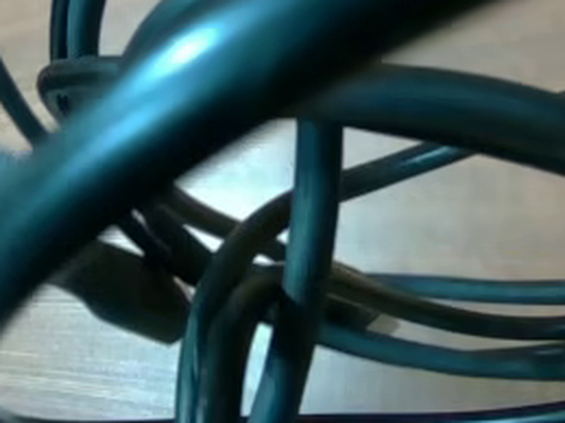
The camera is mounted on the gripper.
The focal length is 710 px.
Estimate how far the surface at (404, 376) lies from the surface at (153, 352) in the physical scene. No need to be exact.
Around 14 cm.
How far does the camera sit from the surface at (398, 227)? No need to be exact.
I'd estimate 32 cm.
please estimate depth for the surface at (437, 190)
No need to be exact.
It's 32 cm away.
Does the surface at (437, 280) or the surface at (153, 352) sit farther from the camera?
The surface at (153, 352) lies farther out.
